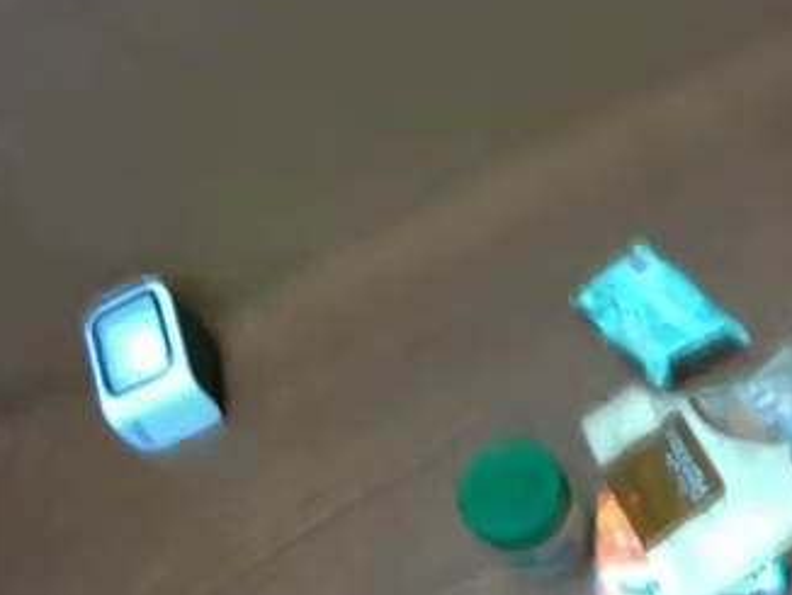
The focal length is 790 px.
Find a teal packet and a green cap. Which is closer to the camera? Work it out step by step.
Teal packet: pixel (649, 309), depth ≈ 56.9 cm
Green cap: pixel (516, 491), depth ≈ 47.0 cm
Depths: 47.0 < 56.9
Closer: green cap
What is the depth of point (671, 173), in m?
0.662
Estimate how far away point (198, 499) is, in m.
0.668
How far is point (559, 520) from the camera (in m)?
0.466
